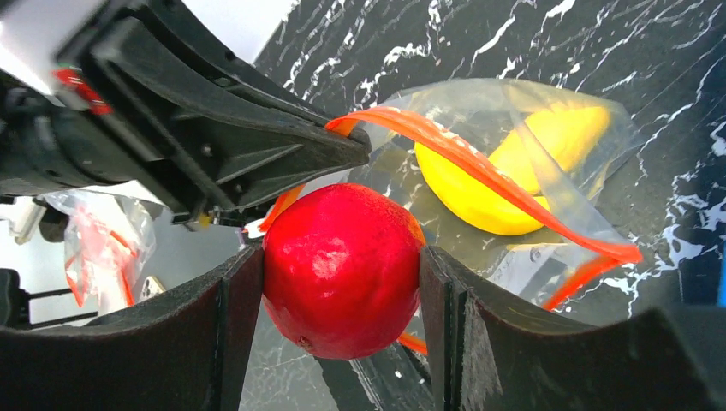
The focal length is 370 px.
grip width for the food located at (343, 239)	5.7cm.
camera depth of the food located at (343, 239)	13.1cm.
